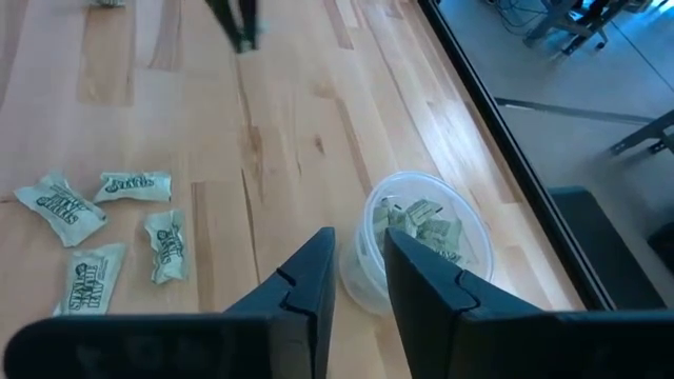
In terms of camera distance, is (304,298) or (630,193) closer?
(304,298)

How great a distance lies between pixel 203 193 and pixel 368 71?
283 mm

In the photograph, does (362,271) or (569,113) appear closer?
(362,271)

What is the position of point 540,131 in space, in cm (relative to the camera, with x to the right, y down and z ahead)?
(140.4, -38.6, 231.9)

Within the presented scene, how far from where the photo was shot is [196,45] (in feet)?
1.203

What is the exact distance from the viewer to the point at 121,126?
288mm

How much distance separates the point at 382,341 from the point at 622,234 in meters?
2.428

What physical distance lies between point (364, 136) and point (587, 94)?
132.76 inches

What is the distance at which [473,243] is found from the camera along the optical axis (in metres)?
0.264

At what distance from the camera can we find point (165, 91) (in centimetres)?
32.3

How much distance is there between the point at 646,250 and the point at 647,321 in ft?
8.922

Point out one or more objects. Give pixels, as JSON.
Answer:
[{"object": "cup", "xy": [421, 237]}]

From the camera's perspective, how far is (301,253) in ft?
0.282

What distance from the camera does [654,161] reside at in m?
2.671

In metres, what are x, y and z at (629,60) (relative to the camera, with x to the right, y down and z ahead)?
(3.215, -1.387, 3.702)

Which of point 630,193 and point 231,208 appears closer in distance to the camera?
point 231,208

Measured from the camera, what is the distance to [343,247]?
30.9 cm

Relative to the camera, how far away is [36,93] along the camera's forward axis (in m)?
0.275
